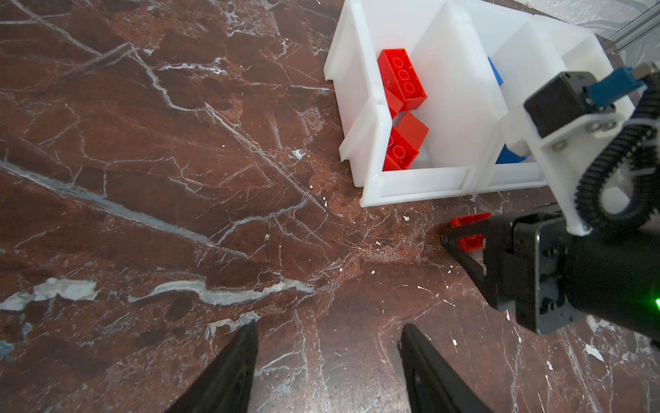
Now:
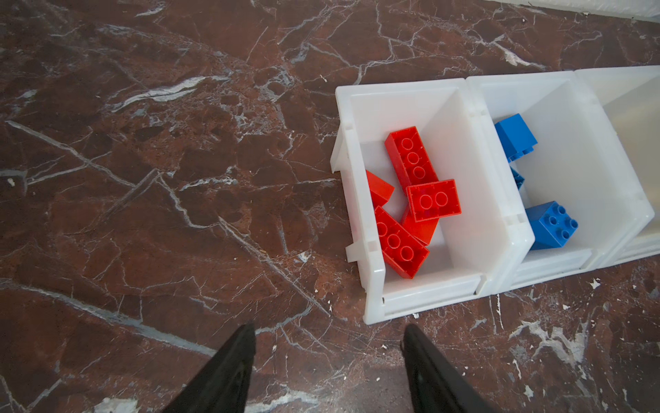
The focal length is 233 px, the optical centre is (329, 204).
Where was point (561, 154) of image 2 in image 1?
[524, 83]
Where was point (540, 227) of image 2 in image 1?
hidden
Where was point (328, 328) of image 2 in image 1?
[324, 222]
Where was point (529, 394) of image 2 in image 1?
hidden
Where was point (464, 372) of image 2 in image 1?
[450, 270]
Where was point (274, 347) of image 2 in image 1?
[267, 236]
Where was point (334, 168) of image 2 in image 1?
[328, 77]
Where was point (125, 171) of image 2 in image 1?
[89, 38]
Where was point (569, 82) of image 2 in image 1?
[531, 21]
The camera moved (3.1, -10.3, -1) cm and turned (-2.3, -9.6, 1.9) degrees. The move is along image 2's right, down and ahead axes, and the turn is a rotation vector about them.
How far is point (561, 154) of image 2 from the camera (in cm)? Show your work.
In image 1: (524, 83)
Lens distortion: small, but non-square pixels can throw off triangulation
Depth ≈ 23.3 cm
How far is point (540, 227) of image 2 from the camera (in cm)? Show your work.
In image 1: hidden, so can't triangulate
Depth ≈ 22.7 cm
